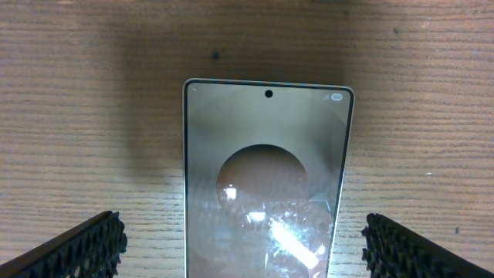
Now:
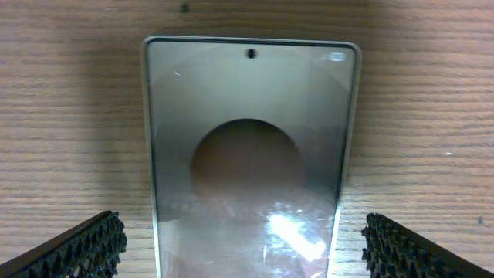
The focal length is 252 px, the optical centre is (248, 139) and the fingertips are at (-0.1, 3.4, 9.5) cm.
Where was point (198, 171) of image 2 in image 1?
[222, 185]
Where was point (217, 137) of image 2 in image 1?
[238, 158]
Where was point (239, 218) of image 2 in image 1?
[254, 224]
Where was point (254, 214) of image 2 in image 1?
[266, 221]
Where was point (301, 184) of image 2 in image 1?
[306, 197]
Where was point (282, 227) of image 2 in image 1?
[289, 233]
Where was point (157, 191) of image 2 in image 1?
[188, 201]
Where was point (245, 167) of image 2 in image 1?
[260, 182]
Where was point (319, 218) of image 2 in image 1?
[320, 226]
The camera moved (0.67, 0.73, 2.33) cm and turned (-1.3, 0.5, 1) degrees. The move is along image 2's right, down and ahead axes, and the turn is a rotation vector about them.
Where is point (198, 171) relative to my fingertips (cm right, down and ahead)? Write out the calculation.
Same point in image 1: (222, 185)
Lens distortion: small
Without the rotation = (222, 185) rotated by (1.3, -0.5, -1) degrees = (221, 180)
Disparity in x = 221 - 198 = 23 px
Pixels from centre = 221 - 248 = -27 px
Depth = (focal length * move right - pixels from centre * move ahead) / disparity = (252 * 0.67 - (-27) * 2.33) / 23 = (168.84 - (-62.91)) / 23 = 231.75 / 23 = 10.1 cm
Right of the camera = (x - centre x) * depth / focal length = (198 - 248) * 10.1 / 252 = -2.0 cm
Down from the camera = (y - centre y) * depth / focal length = (171 - 139) * 10.1 / 252 = 1.3 cm
From the fingertips = (right, down, depth) - fingertips = (-2.0, 1.3, 10.1) - (-0.1, 3.4, 9.5) = (-1.9, -2.1, 0.6) cm
Between the fingers? maybe
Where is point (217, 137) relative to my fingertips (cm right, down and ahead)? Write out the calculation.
Same point in image 1: (238, 158)
Lens distortion: small
Without the rotation = (238, 158) rotated by (1.3, -0.5, -1) degrees = (236, 152)
Disparity in x = 236 - 217 = 19 px
Pixels from centre = 236 - 248 = -12 px
Depth = (focal length * move right - pixels from centre * move ahead) / disparity = (252 * 0.67 - (-12) * 2.33) / 19 = (168.84 - (-27.96)) / 19 = 196.8 / 19 = 10.4 cm
Right of the camera = (x - centre x) * depth / focal length = (217 - 248) * 10.4 / 252 = -1.3 cm
Down from the camera = (y - centre y) * depth / focal length = (137 - 139) * 10.4 / 252 = -0.1 cm
From the fingertips = (right, down, depth) - fingertips = (-1.3, -0.1, 10.4) - (-0.1, 3.4, 9.5) = (-1.2, -3.5, 0.9) cm
Between the fingers? no
